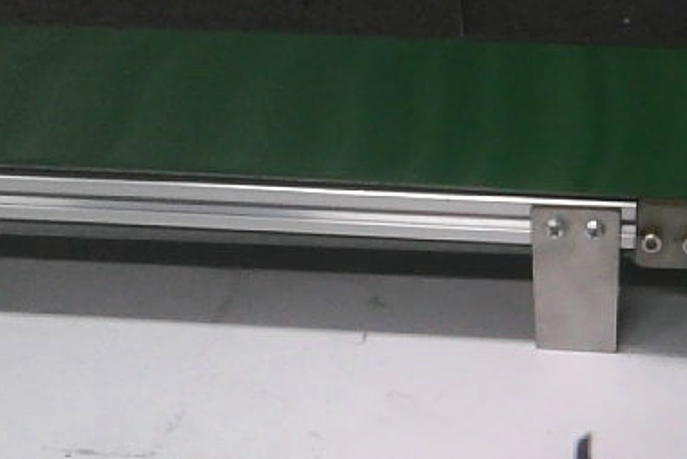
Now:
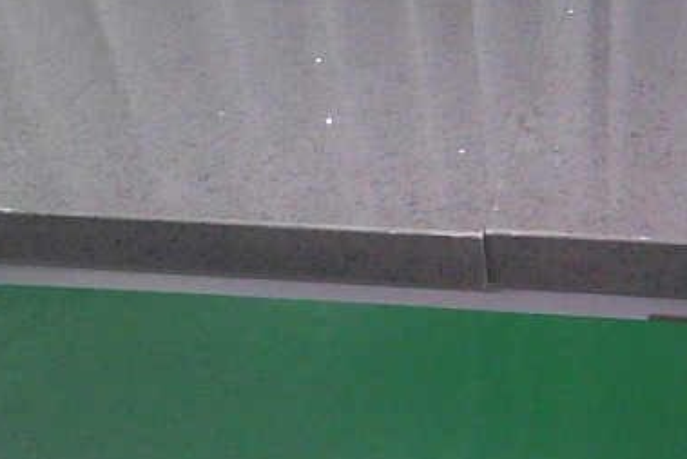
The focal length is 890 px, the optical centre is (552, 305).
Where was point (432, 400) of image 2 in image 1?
[397, 106]
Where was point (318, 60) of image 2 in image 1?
out of view
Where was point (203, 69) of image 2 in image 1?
out of view
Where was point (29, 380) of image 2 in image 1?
out of view
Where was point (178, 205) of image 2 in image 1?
out of view
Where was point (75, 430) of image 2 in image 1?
out of view
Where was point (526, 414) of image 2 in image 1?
[506, 117]
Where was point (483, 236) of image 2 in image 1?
out of view
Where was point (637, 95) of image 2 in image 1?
out of view
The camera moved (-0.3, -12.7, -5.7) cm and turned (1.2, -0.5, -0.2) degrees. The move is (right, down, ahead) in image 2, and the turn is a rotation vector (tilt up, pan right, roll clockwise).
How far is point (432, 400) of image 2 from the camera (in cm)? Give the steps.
In image 1: (397, 106)
Lens distortion: small
With the camera's turn undone = (397, 106) rotated by (-1.2, 0.5, 0.2) degrees = (406, 125)
Shift in y = 125 − 400 = -275 px
Pixels from centre = 125 − 305 = -180 px
Depth = (focal length × move down − pixels from centre × move ahead) / shift = (890 × (-12.7) − (-180) × (-5.7)) / (-275) = (-11303 − 1026) / (-275) = -12329 / (-275) = 44.8 cm
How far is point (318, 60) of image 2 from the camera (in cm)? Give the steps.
In image 1: out of view, so can't triangulate
Estimated depth ≈ 78.6 cm
